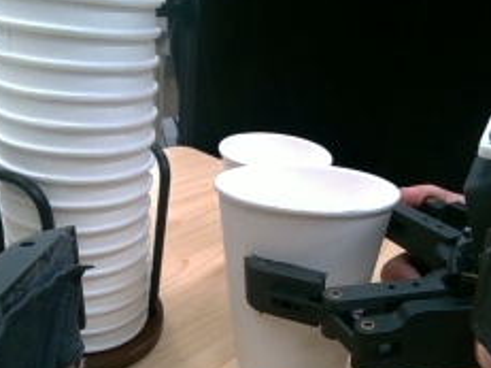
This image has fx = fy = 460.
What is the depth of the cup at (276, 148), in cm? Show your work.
Real size ≈ 8.8 cm
Opposite edges: (219, 151), (324, 147)
Size in pixels = √((324 − 219)² + (151 − 147)²) = 105 px
Distance = focal length × real size / size in pixels = 460 × 8.8 / 105 = 38.6 cm
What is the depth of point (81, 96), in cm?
21.3
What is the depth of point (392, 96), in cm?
114.5
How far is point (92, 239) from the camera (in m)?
0.250
